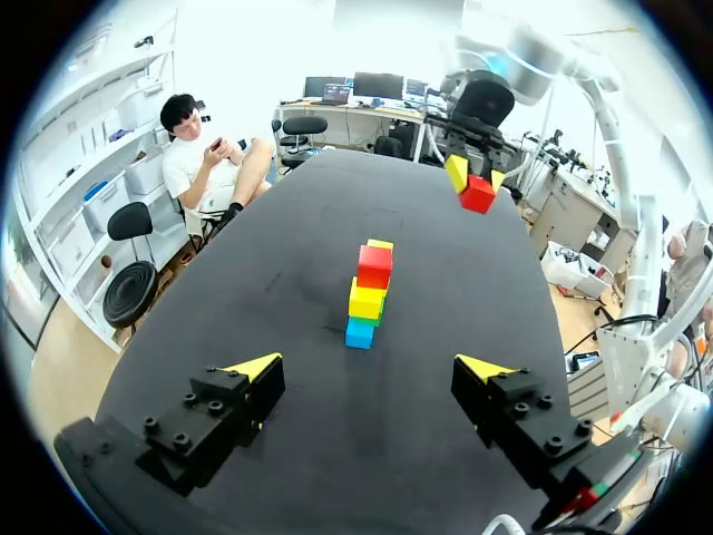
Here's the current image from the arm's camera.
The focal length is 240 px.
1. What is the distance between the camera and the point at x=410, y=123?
Close to 2048 mm.
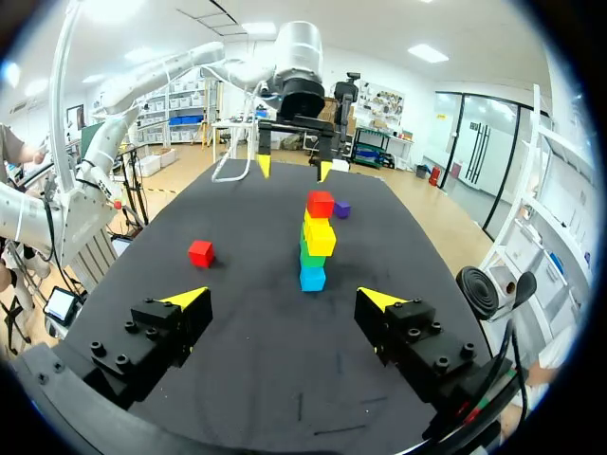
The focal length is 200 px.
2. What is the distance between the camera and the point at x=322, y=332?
Close to 226 mm.
